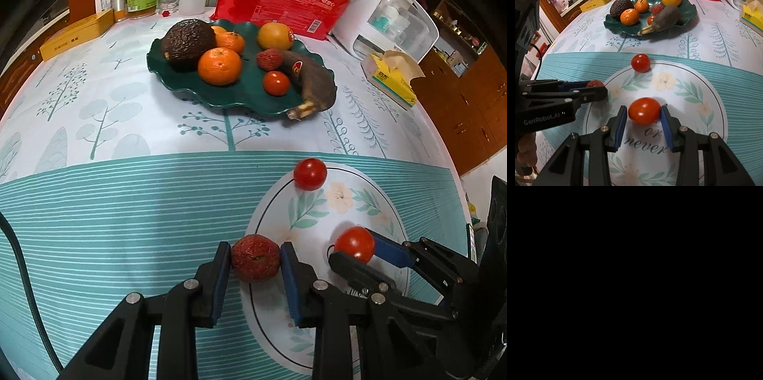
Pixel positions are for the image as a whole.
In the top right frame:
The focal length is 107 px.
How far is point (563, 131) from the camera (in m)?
0.14
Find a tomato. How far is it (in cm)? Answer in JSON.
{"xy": [644, 111], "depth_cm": 10.6}
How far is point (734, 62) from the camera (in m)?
0.14
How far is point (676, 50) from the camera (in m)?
0.17
